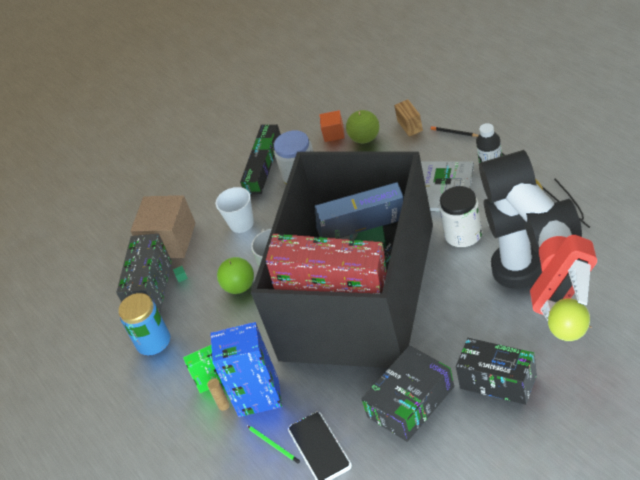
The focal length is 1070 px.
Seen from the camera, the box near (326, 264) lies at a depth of 1.92 meters.
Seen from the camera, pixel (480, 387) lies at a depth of 1.99 meters.
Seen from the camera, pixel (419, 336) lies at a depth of 2.13 meters.
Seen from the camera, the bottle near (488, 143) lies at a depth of 2.33 meters.
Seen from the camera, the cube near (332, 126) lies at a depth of 2.54 meters.
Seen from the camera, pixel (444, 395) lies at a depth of 2.01 meters.
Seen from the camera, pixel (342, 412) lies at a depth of 2.04 meters.
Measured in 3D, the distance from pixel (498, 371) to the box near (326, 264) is 0.37 meters.
